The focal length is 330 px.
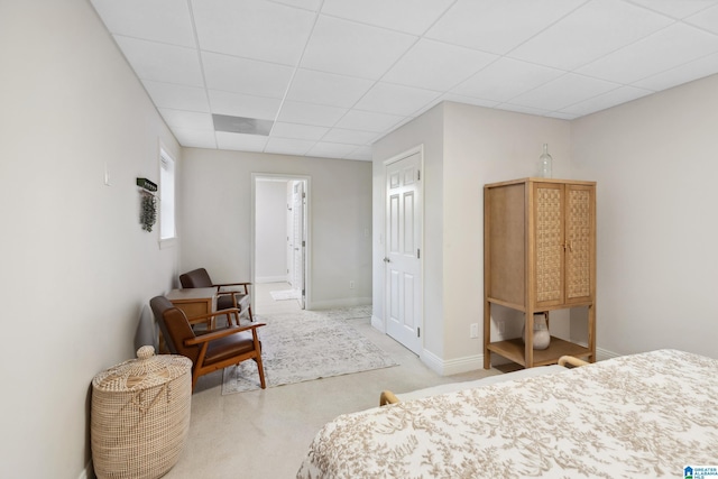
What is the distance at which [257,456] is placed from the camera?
195cm

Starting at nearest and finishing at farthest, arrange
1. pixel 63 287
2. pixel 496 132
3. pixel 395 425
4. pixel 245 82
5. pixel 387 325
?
pixel 395 425 < pixel 63 287 < pixel 245 82 < pixel 496 132 < pixel 387 325

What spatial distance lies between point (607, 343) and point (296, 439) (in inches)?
120

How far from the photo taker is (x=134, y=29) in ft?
6.23

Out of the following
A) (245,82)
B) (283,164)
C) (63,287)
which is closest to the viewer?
(63,287)

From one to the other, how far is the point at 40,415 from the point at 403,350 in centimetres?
297

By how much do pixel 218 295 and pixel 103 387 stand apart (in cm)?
252

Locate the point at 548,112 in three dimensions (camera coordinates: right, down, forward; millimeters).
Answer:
(1898, -1273, 3281)

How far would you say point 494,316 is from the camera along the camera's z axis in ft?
10.6

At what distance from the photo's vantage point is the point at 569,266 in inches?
112

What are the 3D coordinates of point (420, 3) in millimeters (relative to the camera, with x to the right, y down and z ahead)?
(314, -1209, 1677)

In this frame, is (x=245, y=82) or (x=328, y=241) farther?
(x=328, y=241)

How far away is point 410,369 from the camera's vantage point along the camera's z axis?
3133 millimetres

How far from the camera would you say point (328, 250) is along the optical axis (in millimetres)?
5438

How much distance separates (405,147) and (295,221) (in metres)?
3.38

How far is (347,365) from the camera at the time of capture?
3201 millimetres

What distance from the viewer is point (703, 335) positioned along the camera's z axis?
2.50 metres

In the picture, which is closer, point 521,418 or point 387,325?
point 521,418

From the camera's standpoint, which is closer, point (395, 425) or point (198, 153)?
point (395, 425)

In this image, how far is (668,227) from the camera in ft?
8.94

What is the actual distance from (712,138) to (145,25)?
156 inches

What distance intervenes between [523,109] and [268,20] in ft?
8.26

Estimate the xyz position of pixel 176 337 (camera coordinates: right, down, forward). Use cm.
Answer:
(-128, 69, 230)
